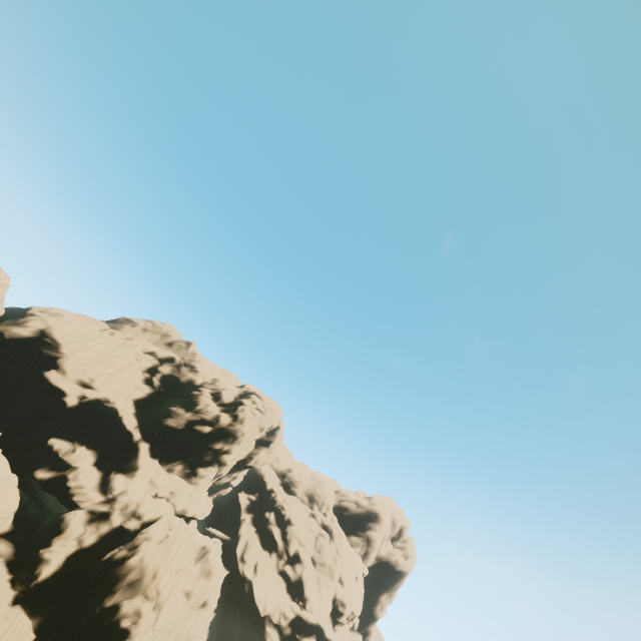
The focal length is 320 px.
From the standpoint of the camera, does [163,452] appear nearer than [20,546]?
No

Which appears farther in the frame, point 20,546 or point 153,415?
point 153,415

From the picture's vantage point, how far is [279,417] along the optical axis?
54719mm

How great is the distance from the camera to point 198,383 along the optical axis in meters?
51.9

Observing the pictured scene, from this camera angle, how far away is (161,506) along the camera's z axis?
3594 centimetres

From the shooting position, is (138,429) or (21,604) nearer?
(21,604)

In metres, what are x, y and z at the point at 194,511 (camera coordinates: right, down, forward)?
(-15.19, 23.05, 38.72)

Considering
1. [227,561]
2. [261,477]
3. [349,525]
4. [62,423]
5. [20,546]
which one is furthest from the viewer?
[349,525]

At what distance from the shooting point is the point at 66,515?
102ft

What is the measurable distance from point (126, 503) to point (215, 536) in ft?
74.7

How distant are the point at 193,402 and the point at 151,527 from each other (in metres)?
16.0

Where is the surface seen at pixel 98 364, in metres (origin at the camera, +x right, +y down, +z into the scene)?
(-30.35, 5.96, 43.84)

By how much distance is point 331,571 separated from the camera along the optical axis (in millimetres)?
52469

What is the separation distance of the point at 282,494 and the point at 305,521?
22.0 ft

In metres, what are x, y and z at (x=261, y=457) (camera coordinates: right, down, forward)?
(-9.57, 22.33, 52.34)

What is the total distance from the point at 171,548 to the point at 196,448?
11.7m

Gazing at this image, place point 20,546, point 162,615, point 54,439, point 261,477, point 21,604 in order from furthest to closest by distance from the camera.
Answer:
point 261,477 → point 54,439 → point 162,615 → point 20,546 → point 21,604

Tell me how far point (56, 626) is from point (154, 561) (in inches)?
332

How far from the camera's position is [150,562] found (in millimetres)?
31891

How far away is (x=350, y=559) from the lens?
5806 centimetres

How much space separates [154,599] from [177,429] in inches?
678

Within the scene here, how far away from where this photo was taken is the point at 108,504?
109 feet

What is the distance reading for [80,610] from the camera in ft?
96.9
